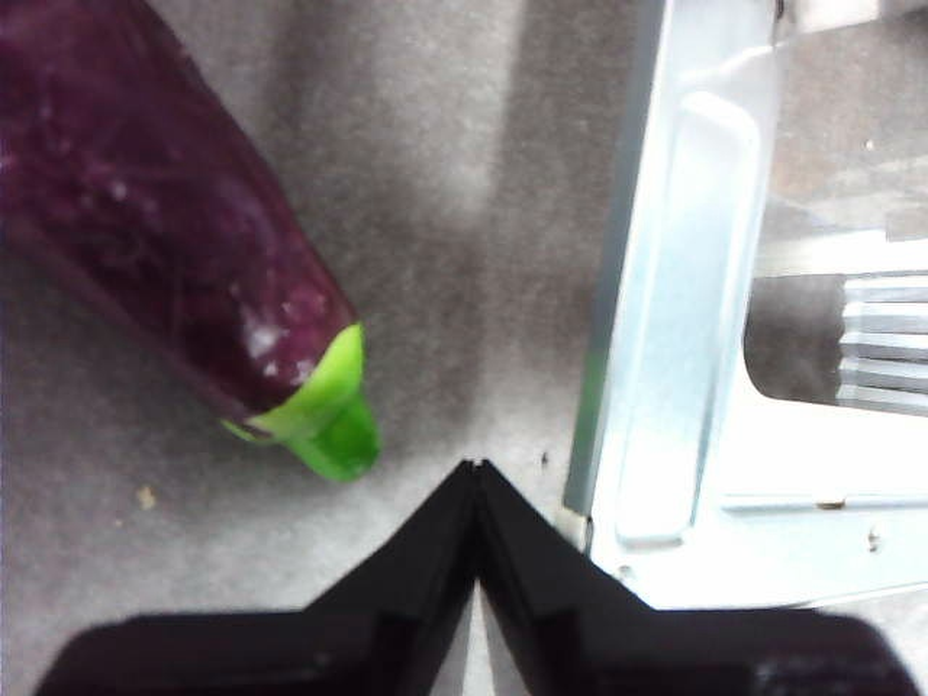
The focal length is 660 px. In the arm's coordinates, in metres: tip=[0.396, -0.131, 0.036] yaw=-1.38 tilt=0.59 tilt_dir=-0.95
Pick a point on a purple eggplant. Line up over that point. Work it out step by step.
Purple eggplant: pixel (139, 196)
Going straight down, the gripper lands at: (426, 476)
Error right in the image ≈ -0.055 m
Error up in the image ≈ 0.053 m
Image right, in the arm's axes = (cos(yaw), sin(yaw)) = (cos(-1.38), sin(-1.38)) = (0.190, -0.982)
Image up, in the arm's axes = (-sin(yaw), cos(yaw)) = (0.982, 0.190)
Move = error right · image right + error up · image up = -0.055 · (0.190, -0.982) + 0.053 · (0.982, 0.190) = (0.042, 0.064) m
New position = tip + move = (0.396, -0.131) + (0.042, 0.064) = (0.438, -0.067) m
Length of the move = √(0.042² + 0.064²) = 0.077 m
Lined up to begin with (within 0.02 m)? 0.077 ≥ 0.02, so no
